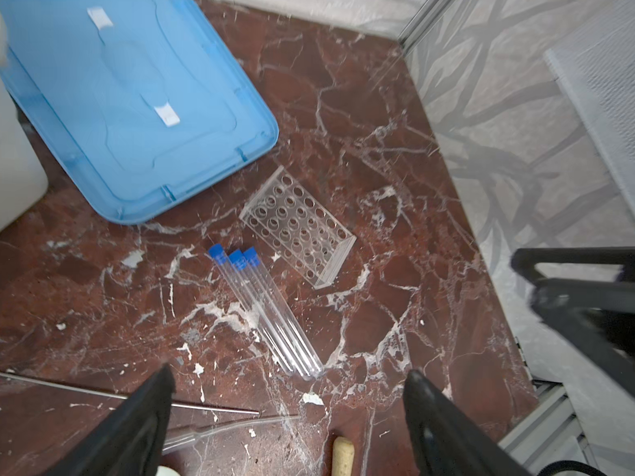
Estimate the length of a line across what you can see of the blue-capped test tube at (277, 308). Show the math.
Real size ≈ 16.0 cm
Opposite edges: (245, 251), (316, 377)
Size in pixels = √((316 − 245)² + (377 − 251)²) = 145 px
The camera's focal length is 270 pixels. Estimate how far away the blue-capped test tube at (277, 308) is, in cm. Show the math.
Depth = focal length × real size ÷ size in pixels = 270 × 16.0 ÷ 145 = 29.8 cm
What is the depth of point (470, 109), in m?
0.566
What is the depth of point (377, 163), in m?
0.468
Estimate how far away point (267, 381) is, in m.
0.298
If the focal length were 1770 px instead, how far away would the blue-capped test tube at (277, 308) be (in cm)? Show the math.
Depth = focal length × real size ÷ size in pixels = 1770 × 16.0 ÷ 145 = 195.3 cm
